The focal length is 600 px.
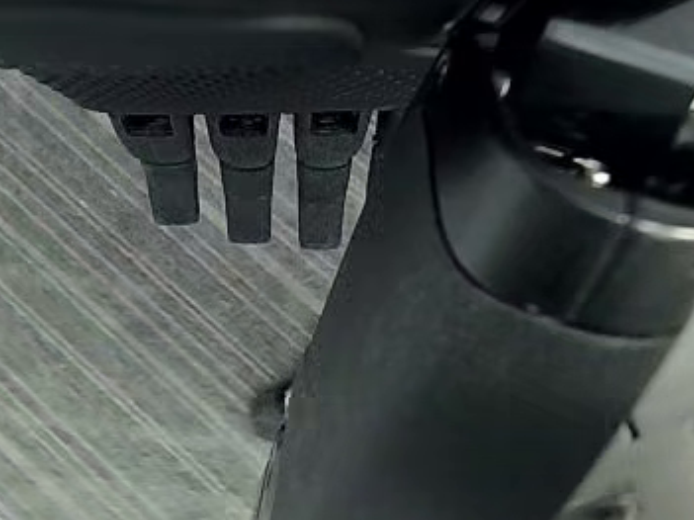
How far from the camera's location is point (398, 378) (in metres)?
0.069

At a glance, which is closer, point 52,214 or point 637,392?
point 637,392

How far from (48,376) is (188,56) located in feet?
1.807

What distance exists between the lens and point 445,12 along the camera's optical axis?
57mm

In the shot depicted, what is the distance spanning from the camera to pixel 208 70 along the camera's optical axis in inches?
2.86

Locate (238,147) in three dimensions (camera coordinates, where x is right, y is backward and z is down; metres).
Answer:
(-0.024, -0.126, -0.024)

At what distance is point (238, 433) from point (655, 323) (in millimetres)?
515

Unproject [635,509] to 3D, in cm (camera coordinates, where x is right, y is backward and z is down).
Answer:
(3.8, -8.7, 3.3)

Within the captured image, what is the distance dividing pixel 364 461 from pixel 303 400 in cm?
1.4

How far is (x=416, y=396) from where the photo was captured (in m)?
0.069

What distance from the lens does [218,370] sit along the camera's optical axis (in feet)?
1.772

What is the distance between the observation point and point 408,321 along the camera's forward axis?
6.6cm

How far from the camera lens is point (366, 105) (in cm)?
8.1

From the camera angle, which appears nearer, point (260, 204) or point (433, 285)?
point (433, 285)

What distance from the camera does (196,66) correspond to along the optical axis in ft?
0.212

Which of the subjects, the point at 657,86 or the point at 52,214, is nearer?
the point at 657,86

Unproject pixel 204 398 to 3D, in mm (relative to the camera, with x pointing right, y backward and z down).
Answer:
(-130, -537, 125)

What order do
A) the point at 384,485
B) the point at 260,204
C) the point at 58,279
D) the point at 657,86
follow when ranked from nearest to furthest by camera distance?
the point at 657,86, the point at 384,485, the point at 260,204, the point at 58,279

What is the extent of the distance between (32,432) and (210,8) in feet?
1.887

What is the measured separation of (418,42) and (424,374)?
0.035m

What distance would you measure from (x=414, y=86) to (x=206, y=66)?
0.082ft

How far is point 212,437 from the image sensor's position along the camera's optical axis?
1.755ft

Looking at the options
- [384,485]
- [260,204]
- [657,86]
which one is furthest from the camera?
[260,204]
